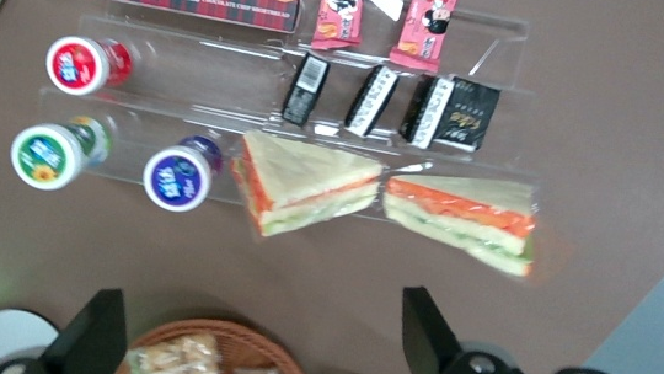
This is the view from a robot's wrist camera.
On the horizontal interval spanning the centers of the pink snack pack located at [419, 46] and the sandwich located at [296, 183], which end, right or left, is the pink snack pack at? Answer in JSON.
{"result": "right"}
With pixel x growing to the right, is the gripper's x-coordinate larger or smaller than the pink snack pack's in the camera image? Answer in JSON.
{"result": "smaller"}
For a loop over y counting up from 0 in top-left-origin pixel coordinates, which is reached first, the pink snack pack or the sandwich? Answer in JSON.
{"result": "the pink snack pack"}
